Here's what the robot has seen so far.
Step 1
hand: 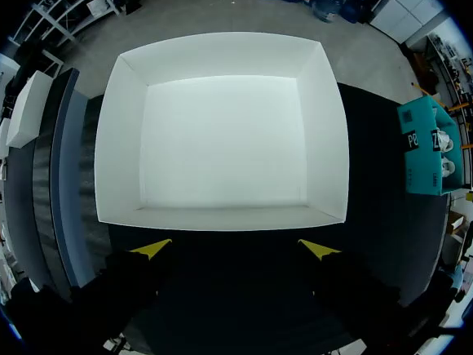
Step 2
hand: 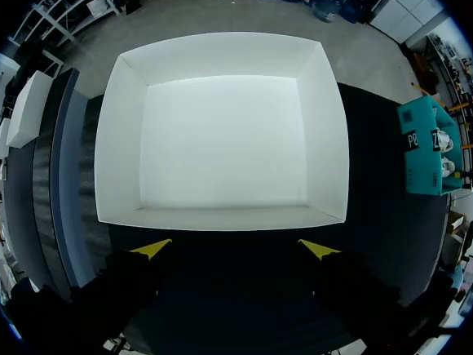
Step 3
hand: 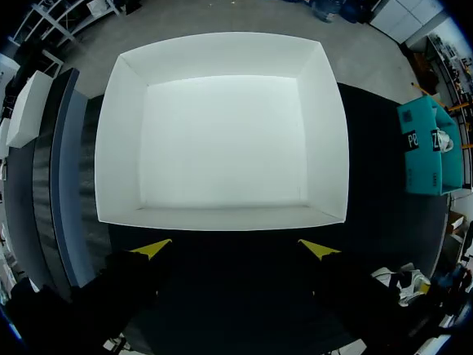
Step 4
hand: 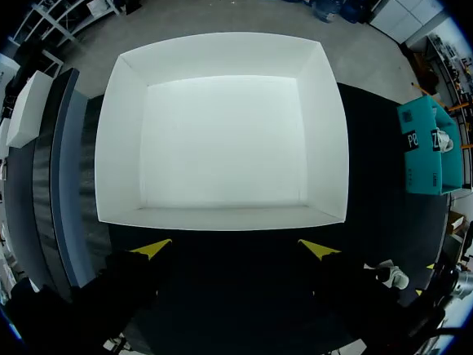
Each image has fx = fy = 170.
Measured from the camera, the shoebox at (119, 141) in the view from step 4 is 0.265 m away.
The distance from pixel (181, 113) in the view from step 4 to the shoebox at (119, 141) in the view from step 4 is 0.148 m.
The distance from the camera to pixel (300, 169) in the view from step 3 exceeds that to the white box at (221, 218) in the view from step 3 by 0.083 m.
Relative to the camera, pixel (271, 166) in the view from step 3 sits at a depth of 0.347 m.
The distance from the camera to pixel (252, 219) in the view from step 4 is 0.252 m.
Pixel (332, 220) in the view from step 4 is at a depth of 0.218 m.
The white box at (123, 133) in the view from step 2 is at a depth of 0.277 m.
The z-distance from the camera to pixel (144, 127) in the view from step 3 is 0.346 m.
